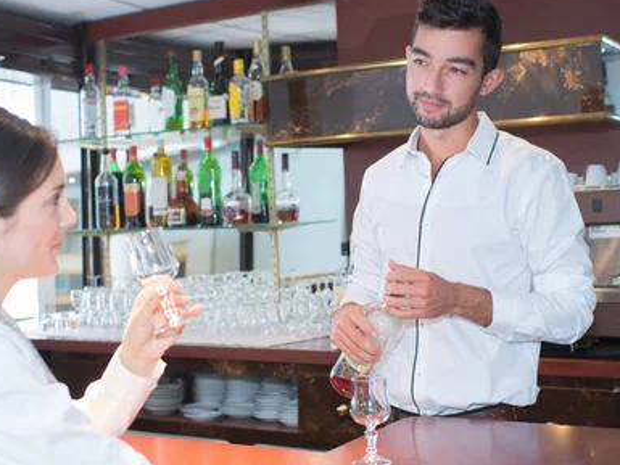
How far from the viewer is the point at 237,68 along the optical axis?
4.77m

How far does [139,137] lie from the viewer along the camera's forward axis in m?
5.23

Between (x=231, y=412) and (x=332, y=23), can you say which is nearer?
(x=231, y=412)

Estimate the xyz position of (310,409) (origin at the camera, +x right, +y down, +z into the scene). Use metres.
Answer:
(0.00, 0.63, 3.58)

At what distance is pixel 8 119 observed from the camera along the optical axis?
155cm

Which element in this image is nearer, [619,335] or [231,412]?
[619,335]

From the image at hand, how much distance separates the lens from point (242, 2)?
4973 millimetres

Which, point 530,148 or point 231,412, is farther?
point 231,412

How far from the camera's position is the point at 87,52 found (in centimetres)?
555

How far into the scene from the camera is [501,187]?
245 cm

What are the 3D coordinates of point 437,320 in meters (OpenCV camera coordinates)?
(0.31, 0.21, 2.46)

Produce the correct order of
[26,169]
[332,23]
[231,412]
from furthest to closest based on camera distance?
[332,23], [231,412], [26,169]

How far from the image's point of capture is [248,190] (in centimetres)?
506

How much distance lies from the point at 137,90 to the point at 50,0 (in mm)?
681

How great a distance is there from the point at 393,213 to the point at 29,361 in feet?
4.33

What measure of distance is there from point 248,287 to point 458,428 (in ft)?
7.49

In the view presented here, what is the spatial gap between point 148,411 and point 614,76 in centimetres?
223

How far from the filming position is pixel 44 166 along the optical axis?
1.57 metres

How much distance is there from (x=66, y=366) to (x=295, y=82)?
160cm

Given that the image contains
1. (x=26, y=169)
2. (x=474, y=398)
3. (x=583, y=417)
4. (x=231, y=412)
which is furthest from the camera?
(x=231, y=412)

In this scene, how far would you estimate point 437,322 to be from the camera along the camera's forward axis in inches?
96.8

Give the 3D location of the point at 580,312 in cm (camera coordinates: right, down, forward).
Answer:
(60, 18, 228)

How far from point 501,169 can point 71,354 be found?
2.53 meters
